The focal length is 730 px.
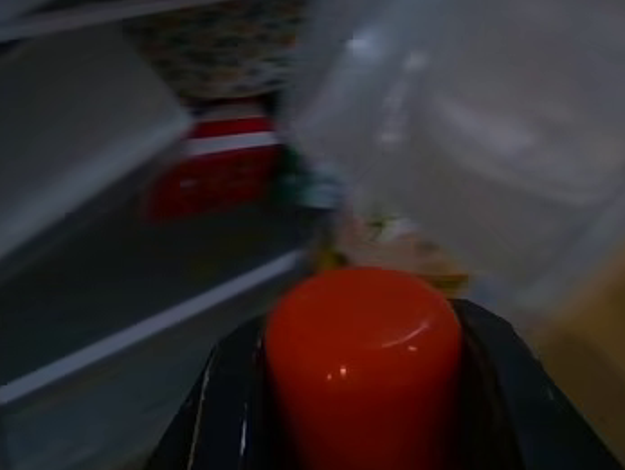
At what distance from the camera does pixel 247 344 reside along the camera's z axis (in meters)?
0.092

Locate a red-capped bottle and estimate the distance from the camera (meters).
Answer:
(361, 371), 0.083 meters

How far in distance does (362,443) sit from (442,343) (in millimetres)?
15

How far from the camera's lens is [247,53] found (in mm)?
604

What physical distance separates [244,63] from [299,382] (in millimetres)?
550

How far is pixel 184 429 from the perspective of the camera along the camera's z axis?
80 mm

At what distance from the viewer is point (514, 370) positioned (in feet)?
0.273

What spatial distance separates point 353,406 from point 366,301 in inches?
0.55

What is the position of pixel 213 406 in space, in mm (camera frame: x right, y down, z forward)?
(-11, 19, 82)

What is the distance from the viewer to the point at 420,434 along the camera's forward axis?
0.088 metres

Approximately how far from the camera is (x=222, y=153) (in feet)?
1.996

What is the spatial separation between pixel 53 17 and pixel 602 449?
0.414 m

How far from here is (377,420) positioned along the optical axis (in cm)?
8.5

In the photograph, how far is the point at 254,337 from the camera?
93 mm

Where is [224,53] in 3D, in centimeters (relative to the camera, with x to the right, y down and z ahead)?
(-7.3, -15.0, 59.1)
